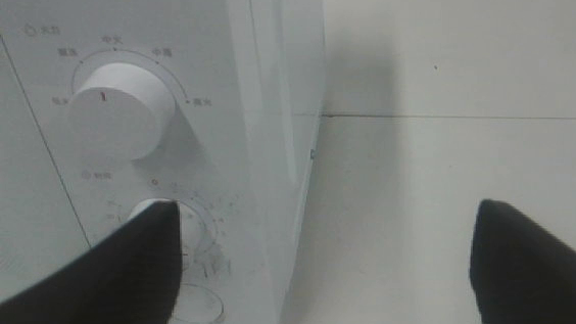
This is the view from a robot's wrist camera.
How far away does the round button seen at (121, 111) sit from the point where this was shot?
19.8cm.
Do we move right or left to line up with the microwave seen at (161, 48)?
Left.
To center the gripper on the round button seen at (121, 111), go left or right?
Left.
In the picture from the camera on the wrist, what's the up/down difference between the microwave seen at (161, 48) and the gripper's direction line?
2.1cm up.
